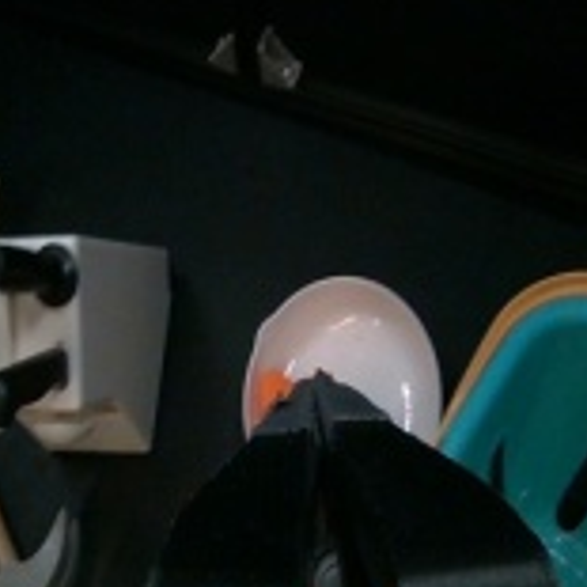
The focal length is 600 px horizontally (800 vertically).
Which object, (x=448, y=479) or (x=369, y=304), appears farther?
(x=369, y=304)

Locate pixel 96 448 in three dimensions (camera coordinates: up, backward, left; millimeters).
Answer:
(-73, -370, 124)

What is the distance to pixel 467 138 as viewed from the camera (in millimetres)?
439

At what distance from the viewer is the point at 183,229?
459mm

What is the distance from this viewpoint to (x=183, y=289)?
43.7 cm

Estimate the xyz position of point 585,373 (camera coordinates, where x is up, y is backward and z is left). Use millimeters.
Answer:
(-27, -271, -133)

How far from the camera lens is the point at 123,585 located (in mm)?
356

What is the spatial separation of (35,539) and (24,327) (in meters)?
0.134

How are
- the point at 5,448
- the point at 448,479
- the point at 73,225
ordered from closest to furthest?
the point at 448,479
the point at 5,448
the point at 73,225

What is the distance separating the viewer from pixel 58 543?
1.128 feet

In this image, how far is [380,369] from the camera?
0.376 metres

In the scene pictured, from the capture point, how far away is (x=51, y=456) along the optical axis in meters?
0.394

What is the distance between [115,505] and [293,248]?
18.2 centimetres

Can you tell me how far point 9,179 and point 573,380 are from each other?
0.451 meters

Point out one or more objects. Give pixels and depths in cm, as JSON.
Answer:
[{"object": "white bowl", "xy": [338, 350], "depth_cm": 38.6}]

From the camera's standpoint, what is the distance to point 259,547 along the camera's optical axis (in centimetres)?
7.9

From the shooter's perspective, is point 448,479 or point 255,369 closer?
point 448,479

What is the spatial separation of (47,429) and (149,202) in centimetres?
20.7
